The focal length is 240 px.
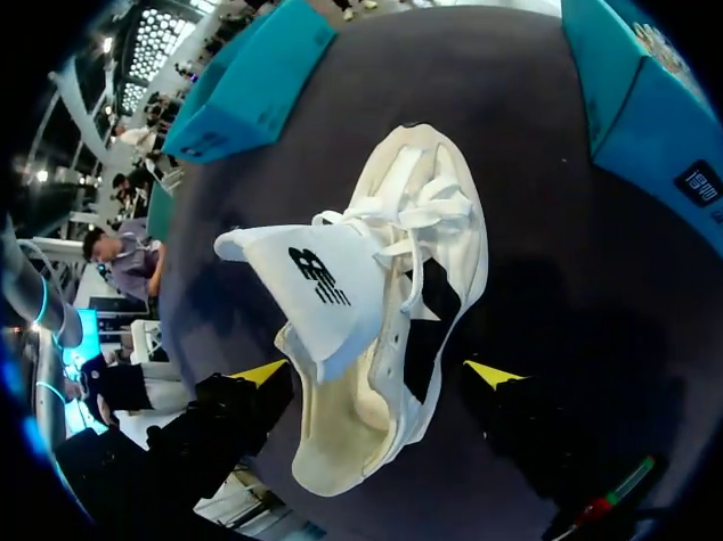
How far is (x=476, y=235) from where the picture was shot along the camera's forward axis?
0.147 meters

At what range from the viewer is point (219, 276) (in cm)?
37.9

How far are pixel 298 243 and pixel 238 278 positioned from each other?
324mm

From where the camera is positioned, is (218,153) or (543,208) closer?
(543,208)

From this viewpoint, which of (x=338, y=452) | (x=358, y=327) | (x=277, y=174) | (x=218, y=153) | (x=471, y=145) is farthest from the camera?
(x=218, y=153)

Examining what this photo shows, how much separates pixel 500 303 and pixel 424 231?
9.6 cm

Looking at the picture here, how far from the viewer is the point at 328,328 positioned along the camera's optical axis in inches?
2.52

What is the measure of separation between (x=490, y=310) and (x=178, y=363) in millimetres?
800

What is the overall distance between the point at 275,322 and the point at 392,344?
0.226 m

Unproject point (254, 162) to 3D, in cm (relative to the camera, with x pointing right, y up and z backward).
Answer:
(-18.4, 18.5, -35.3)

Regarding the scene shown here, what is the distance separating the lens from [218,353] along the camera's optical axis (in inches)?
14.84

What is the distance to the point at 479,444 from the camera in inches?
6.29

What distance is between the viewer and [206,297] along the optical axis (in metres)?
0.407

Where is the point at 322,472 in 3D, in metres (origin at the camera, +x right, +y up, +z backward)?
(-0.029, -0.135, -0.118)

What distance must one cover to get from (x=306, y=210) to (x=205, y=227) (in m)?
0.310

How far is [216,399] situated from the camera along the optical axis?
2.55 inches

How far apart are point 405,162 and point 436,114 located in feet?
0.437

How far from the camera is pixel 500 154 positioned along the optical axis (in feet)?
0.563

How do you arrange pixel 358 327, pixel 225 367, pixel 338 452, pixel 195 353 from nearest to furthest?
pixel 358 327 → pixel 338 452 → pixel 225 367 → pixel 195 353

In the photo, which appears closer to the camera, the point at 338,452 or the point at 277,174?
the point at 338,452

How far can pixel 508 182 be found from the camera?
16.9cm

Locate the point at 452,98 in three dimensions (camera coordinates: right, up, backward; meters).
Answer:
(0.093, 0.186, -0.195)
